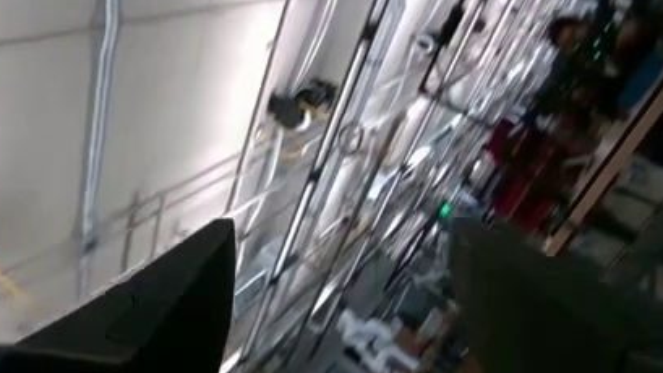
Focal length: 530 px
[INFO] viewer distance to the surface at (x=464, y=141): 592 cm.
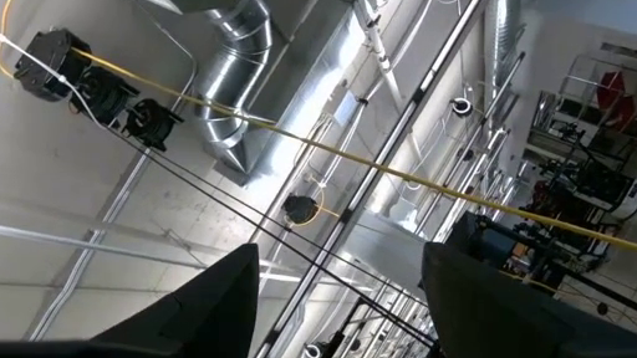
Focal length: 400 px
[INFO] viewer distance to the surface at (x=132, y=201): 247 cm.
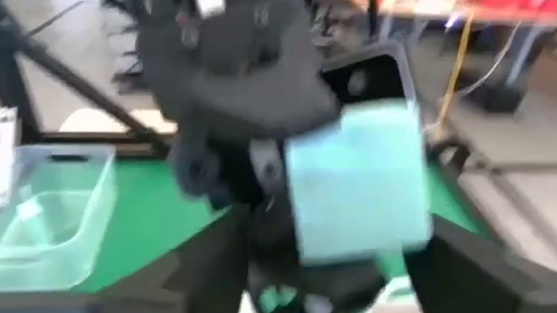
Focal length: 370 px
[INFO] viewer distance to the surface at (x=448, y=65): 352 cm.
